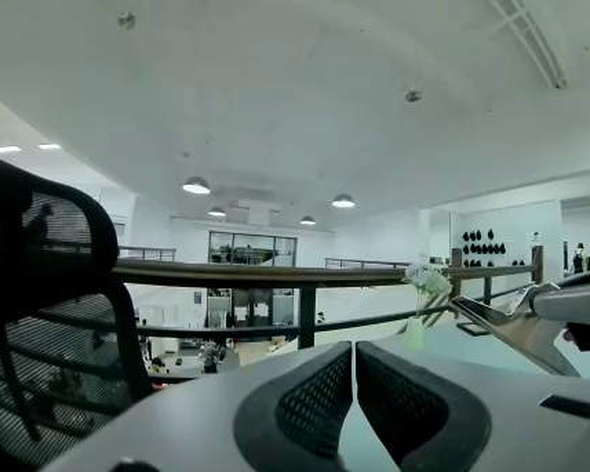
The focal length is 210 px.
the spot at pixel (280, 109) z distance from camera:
3.0 m.
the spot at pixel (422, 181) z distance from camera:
3.4 m.
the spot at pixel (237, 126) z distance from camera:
3.4 m.
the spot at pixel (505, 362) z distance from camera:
0.3 m.
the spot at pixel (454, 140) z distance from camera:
2.5 m.
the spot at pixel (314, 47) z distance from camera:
2.0 m.
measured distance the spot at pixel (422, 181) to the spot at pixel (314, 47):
2.9 m.
